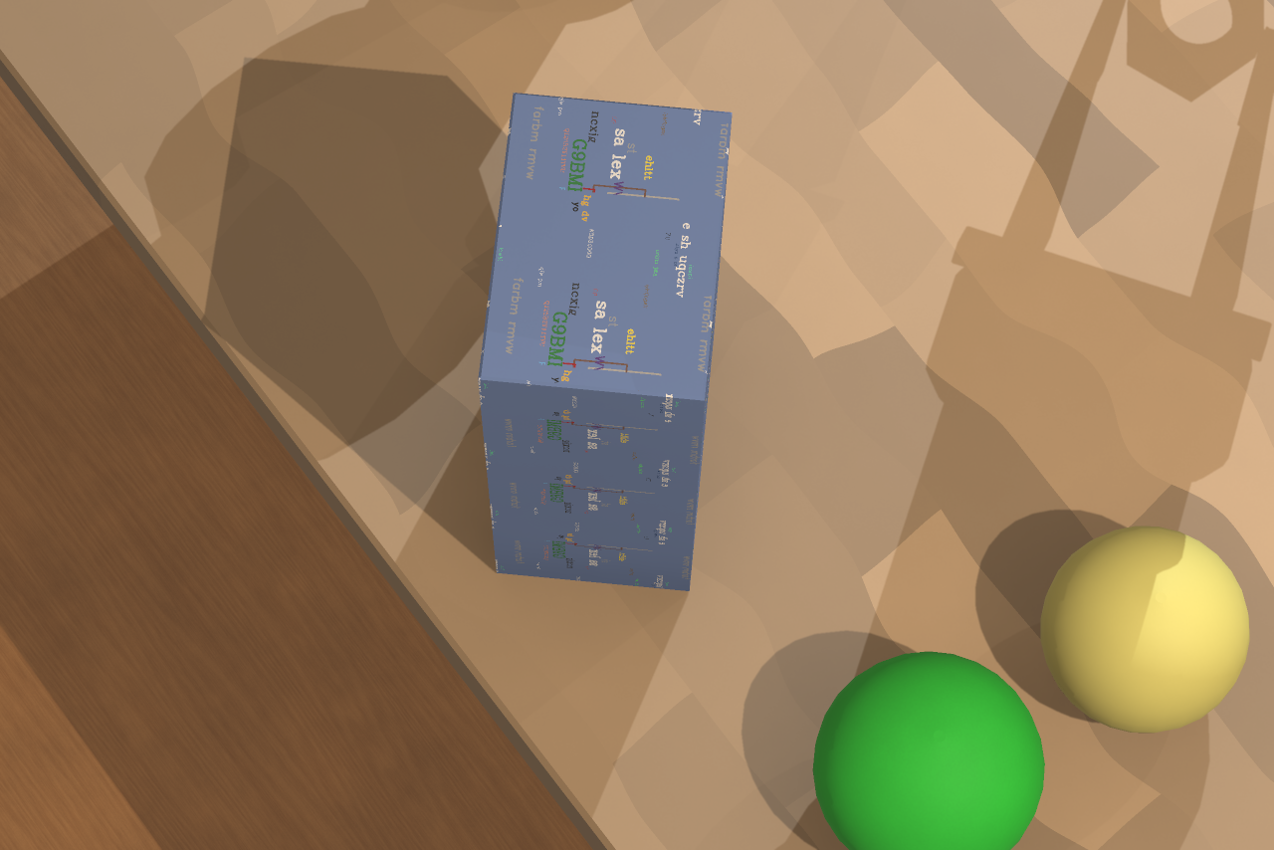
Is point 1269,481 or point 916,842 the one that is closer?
point 916,842

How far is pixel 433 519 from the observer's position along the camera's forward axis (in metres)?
1.111

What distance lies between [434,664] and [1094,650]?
0.745 m

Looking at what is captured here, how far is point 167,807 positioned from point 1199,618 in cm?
80.6

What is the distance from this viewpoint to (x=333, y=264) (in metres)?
1.144

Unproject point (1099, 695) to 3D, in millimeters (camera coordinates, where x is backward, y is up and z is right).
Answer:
(-1044, -85, 146)

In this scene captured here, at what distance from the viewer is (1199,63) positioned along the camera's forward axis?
3.855ft

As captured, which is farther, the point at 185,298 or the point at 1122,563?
the point at 185,298

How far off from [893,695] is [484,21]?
0.307m

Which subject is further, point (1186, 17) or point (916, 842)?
point (1186, 17)

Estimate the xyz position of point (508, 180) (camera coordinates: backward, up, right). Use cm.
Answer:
(-96.1, 7.1, -3.8)

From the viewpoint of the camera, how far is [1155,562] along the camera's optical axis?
1.040 m

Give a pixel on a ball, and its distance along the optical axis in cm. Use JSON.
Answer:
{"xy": [929, 757], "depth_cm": 100.9}

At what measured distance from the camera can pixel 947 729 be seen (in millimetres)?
1012

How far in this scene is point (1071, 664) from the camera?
1.047 meters

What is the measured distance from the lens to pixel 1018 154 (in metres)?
1.162

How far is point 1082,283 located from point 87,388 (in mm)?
791

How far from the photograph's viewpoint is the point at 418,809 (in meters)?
1.711
